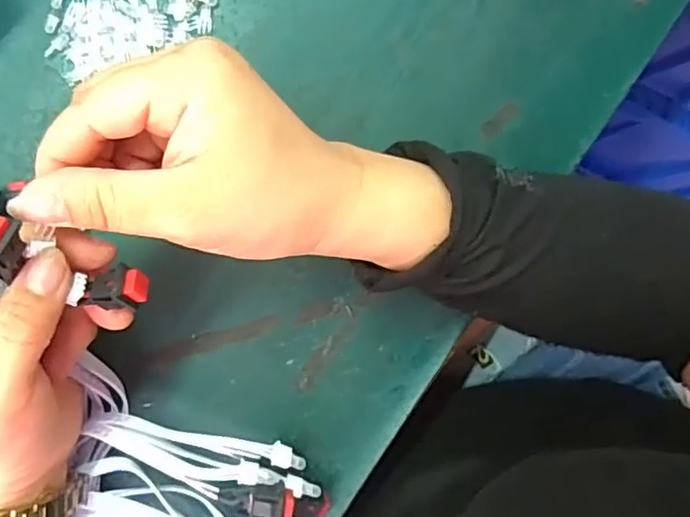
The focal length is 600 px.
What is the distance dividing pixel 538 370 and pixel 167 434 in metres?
0.28

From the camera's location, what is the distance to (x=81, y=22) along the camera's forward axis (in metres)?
0.28

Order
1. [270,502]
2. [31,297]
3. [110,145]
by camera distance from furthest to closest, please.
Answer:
1. [270,502]
2. [110,145]
3. [31,297]

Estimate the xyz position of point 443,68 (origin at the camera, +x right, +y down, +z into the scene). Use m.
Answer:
(0.049, -0.098, 0.313)

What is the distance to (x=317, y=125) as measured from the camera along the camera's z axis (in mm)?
303

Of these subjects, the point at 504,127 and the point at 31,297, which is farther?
the point at 504,127

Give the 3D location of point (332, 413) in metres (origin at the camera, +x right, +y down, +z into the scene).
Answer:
(-0.008, 0.078, 0.313)

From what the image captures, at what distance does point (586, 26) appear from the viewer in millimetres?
326

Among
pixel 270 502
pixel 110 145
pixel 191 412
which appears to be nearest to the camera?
pixel 110 145

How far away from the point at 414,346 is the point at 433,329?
0.044 ft

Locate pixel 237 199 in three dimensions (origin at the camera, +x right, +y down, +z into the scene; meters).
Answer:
(-0.034, -0.019, 0.187)

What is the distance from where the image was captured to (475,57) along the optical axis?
31.7 centimetres

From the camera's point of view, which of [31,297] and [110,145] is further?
[110,145]

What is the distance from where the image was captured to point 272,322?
30.6cm

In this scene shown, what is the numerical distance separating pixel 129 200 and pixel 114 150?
0.130ft

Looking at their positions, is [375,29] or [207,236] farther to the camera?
[375,29]

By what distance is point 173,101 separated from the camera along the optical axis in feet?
0.59

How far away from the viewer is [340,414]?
0.31m

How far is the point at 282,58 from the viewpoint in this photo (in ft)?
0.99

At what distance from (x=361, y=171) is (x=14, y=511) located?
18.6 centimetres

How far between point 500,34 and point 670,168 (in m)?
0.74

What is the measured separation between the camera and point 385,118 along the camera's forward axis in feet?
1.02

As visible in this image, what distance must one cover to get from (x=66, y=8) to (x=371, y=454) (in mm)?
273
